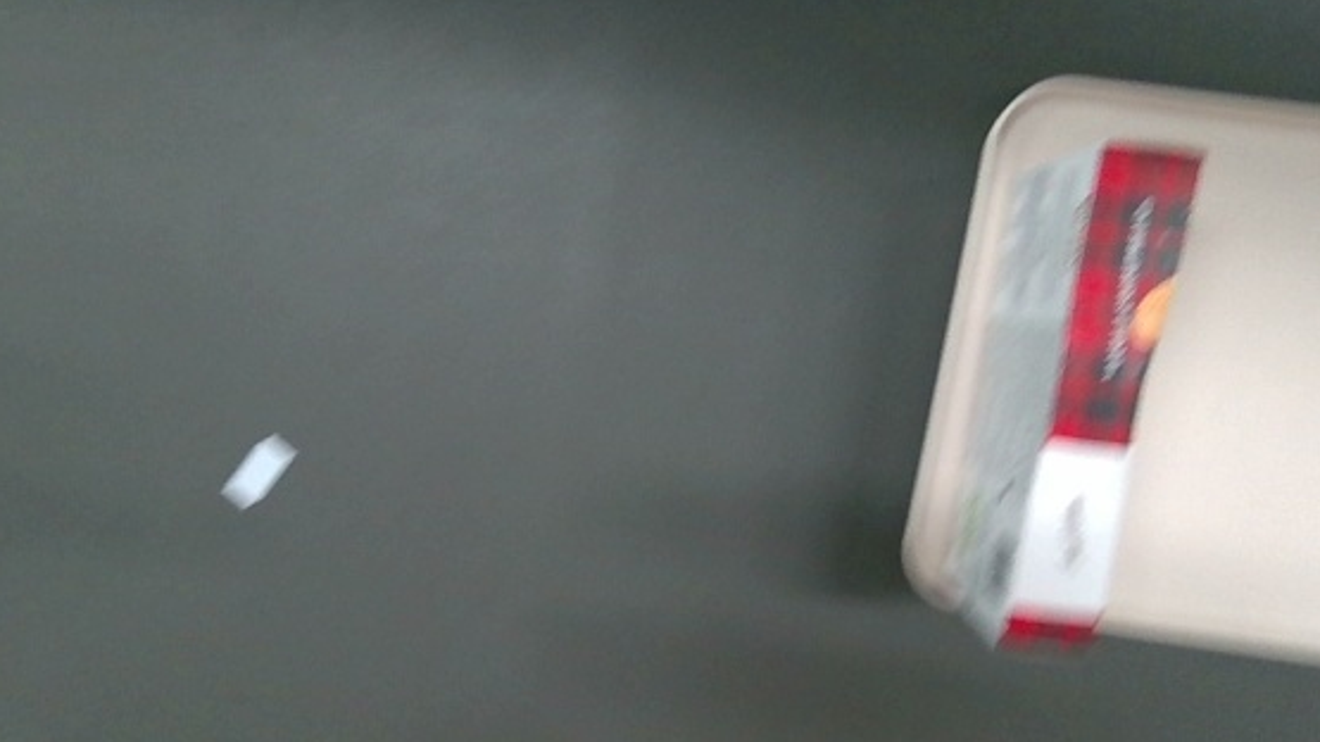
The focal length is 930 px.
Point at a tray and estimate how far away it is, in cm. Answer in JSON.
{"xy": [1264, 367], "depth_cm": 46.6}
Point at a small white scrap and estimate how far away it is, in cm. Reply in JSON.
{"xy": [260, 467], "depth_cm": 51.4}
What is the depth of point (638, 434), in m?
0.50
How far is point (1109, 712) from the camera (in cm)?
50.5
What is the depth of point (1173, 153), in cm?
35.5
